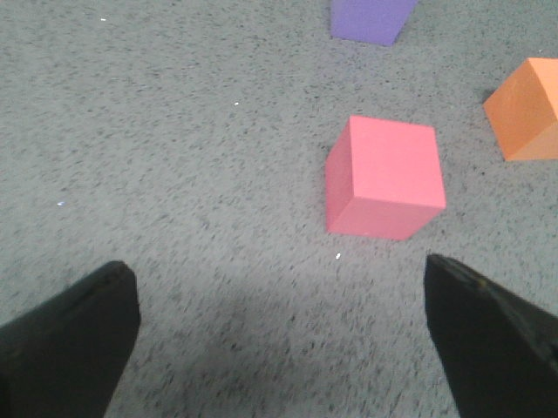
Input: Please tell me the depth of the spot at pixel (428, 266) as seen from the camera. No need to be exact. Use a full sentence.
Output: The distance from the camera to the spot at pixel (428, 266) is 117 mm.
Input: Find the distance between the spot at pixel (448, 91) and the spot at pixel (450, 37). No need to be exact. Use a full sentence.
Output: The segment joining the spot at pixel (448, 91) and the spot at pixel (450, 37) has a length of 72 mm.
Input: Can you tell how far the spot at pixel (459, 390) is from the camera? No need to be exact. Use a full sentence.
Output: The distance from the camera to the spot at pixel (459, 390) is 102 mm.
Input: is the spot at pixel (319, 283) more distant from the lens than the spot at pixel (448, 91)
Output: No
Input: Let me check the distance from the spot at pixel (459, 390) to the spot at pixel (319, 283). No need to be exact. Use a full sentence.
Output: The actual distance between the spot at pixel (459, 390) and the spot at pixel (319, 283) is close to 190 mm.
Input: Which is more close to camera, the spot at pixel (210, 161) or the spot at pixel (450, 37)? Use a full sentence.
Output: From the camera's viewpoint, the closer of the spot at pixel (210, 161) and the spot at pixel (450, 37) is the spot at pixel (210, 161).
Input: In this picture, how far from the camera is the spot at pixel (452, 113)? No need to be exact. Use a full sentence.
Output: In camera coordinates, the spot at pixel (452, 113) has a depth of 383 mm.
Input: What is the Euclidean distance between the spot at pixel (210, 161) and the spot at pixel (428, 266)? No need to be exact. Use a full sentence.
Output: The distance separating the spot at pixel (210, 161) and the spot at pixel (428, 266) is roughly 222 mm.
